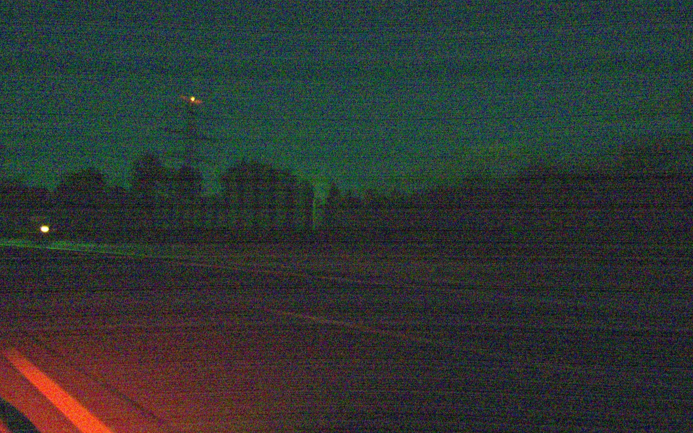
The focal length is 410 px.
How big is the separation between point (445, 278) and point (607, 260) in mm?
3421

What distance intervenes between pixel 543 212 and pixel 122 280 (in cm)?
2815

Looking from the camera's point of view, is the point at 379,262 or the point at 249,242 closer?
the point at 379,262

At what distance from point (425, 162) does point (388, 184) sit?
12.3 ft

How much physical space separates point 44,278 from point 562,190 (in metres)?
30.1

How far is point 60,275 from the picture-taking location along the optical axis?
13.0 metres

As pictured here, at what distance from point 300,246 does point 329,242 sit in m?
1.16

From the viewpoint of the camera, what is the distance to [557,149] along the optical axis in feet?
101

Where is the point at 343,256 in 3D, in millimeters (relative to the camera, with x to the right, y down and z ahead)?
(-85, 1191, 12360)

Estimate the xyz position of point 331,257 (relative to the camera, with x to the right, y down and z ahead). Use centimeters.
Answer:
(-47, 126, 1273)

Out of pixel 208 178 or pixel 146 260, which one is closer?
pixel 146 260

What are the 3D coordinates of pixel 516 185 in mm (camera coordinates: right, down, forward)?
(12803, -2283, 30756)

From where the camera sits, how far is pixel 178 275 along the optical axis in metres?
12.2

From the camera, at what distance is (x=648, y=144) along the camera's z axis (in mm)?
26845

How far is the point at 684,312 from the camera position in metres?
6.14

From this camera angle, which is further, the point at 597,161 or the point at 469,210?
the point at 469,210

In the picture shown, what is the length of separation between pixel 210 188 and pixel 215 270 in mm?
45275

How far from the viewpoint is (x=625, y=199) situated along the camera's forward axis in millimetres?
27558

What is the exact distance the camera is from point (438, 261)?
10.3m

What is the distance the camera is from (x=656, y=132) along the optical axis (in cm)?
2801

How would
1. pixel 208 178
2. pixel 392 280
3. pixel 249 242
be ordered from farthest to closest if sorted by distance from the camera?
pixel 208 178 → pixel 249 242 → pixel 392 280

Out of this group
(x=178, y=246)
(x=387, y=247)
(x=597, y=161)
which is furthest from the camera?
(x=597, y=161)

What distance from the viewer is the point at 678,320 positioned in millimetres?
5728
